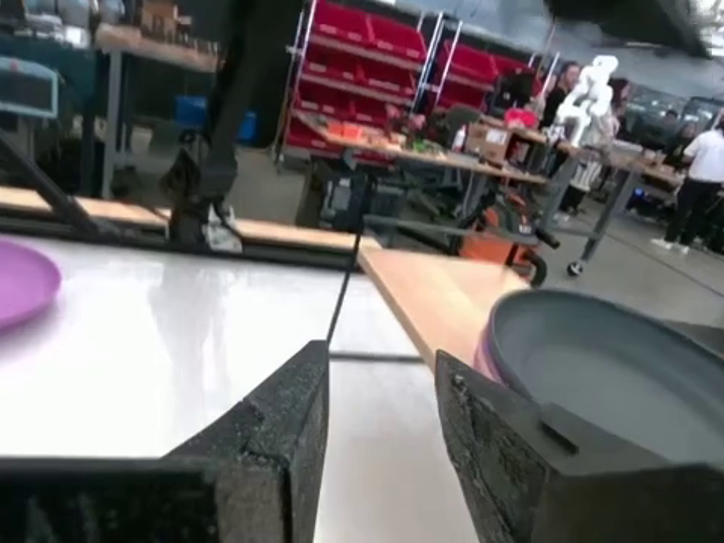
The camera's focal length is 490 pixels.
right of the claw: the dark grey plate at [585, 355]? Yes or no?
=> Yes
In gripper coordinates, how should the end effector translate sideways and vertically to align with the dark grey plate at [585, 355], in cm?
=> right by 18.0, down by 12.7
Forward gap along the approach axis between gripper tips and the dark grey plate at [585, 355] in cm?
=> 22.0
